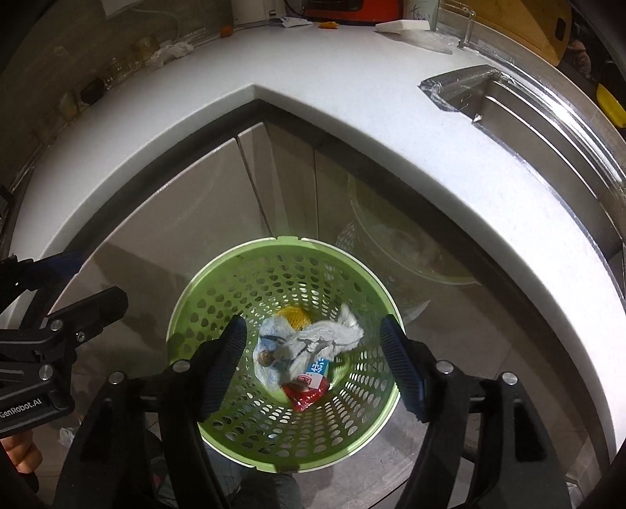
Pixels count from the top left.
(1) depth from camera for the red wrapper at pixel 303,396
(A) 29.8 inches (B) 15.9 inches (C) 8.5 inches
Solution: B
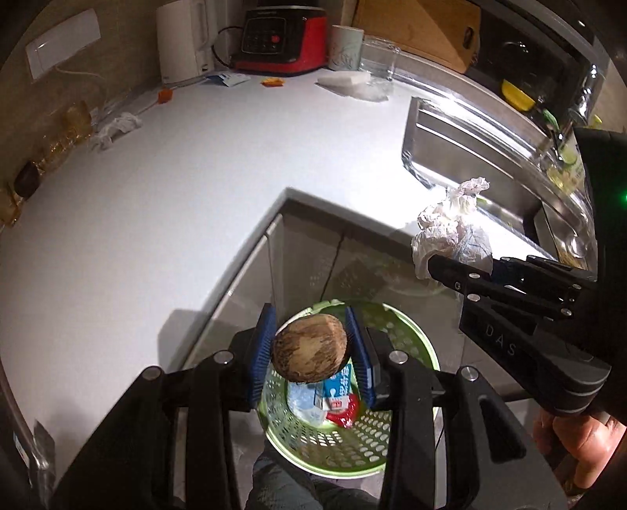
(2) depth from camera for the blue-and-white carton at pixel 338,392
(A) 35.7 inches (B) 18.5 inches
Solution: B
